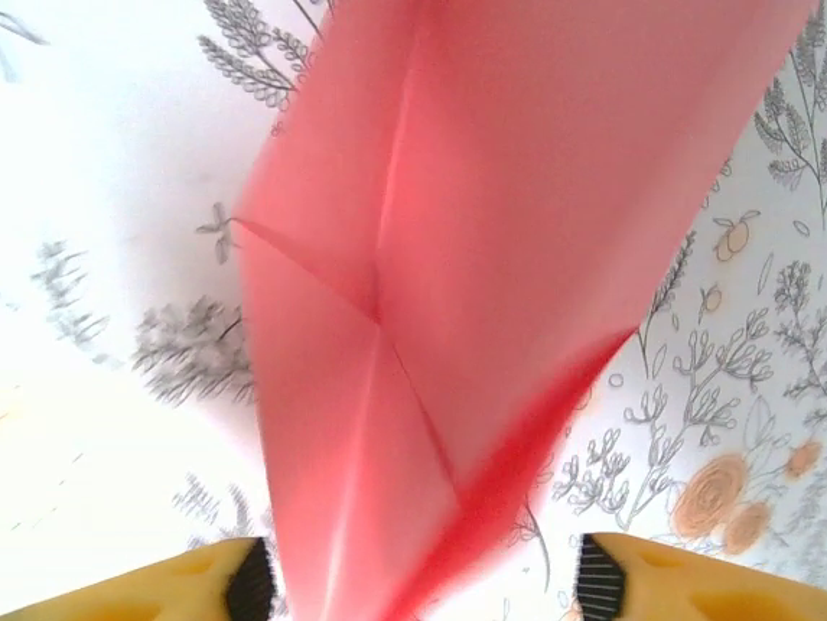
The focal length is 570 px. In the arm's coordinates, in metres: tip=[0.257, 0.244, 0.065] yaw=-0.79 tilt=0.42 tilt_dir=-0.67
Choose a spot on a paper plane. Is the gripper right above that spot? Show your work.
Paper plane: pixel (403, 332)
Where the gripper would land: (339, 425)
Gap right in the picture ≈ 0.015 m
Gap up in the picture ≈ 0.023 m
Picture right, in the arm's axes = (cos(yaw), sin(yaw)) = (cos(-0.79), sin(-0.79)) = (0.704, -0.710)
Picture up, in the arm's axes = (-sin(yaw), cos(yaw)) = (0.710, 0.704)
Move = gap right * picture right + gap up * picture up = 0.015 * (0.704, -0.710) + 0.023 * (0.710, 0.704) = (0.027, 0.006) m
Goal = tip + move = (0.257, 0.244) + (0.027, 0.006) = (0.284, 0.250) m
Distance to move = sqrt(0.027^2 + 0.006^2) = 0.028 m
Lined up (within 0.02 m)? 0.028 >= 0.02, so no
